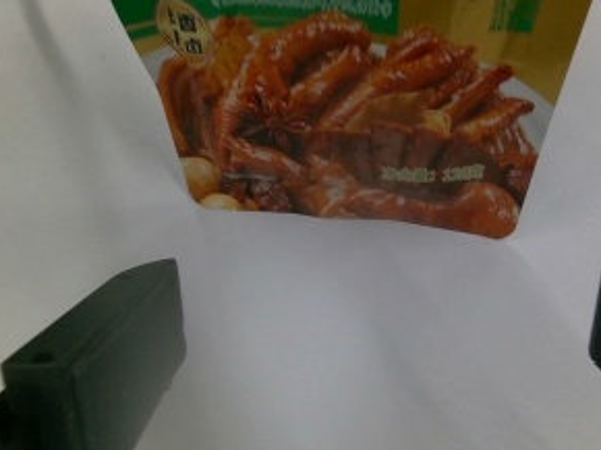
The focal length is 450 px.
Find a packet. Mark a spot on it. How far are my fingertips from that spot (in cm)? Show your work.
Where the fingertips would meet: pixel (380, 274), depth ≈ 11.2 cm
Packet: pixel (357, 108), depth ≈ 17.6 cm
Forward = object depth - fingertip depth = 17.6 - 11.2 = 6.4 cm
Right of the fingertips ≈ -0.4 cm
Down from the fingertips ≈ -6.1 cm
Straight-line distance = √(forward² + right² + down²) = √(6.4² + (-0.4)² + (-6.1)²) = 8.9 cm
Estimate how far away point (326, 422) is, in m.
0.177
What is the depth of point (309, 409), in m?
0.180
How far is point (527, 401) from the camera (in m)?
0.175
